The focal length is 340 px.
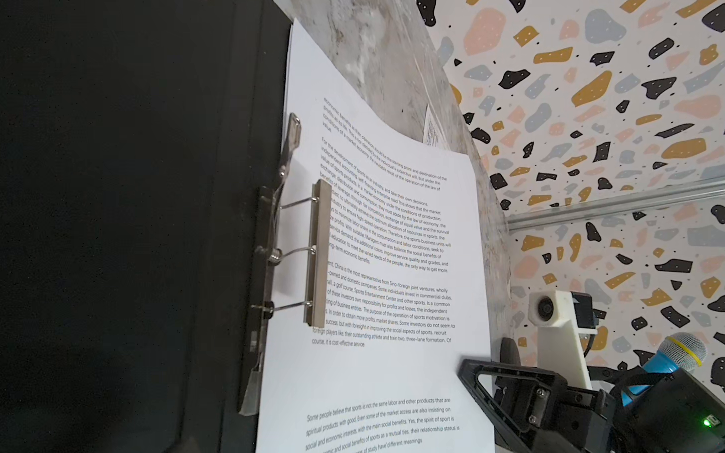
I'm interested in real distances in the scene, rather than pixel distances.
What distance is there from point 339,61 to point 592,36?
0.42 m

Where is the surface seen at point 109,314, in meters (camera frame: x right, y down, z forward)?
(-0.077, 0.025, 0.101)

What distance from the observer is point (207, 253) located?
0.13 m

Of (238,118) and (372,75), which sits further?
(372,75)

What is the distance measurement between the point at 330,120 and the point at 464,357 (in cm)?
24.0

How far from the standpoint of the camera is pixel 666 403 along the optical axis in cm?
25.0

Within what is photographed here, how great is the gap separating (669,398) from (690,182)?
65.2 cm

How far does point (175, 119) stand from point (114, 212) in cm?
4.1

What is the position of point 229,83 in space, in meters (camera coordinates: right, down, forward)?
(-0.059, -0.058, 0.157)

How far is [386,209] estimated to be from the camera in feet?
0.88

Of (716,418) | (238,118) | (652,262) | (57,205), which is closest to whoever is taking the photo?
(57,205)

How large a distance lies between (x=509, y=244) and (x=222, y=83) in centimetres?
80.4

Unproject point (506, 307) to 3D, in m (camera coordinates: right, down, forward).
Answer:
(0.299, 0.160, 0.677)

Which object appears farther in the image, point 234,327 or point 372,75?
point 372,75

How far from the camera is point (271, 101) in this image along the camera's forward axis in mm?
179

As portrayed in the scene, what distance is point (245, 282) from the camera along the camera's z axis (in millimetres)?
145

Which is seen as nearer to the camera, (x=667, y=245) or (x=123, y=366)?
(x=123, y=366)

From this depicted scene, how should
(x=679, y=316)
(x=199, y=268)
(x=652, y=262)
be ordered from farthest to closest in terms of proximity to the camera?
1. (x=652, y=262)
2. (x=679, y=316)
3. (x=199, y=268)

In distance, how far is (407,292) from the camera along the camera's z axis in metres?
0.27

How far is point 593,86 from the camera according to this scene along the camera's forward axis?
53.8 cm

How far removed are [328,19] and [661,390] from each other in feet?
1.23

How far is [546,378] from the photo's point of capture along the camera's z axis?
255 millimetres

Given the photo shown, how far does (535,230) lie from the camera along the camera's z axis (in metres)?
0.84
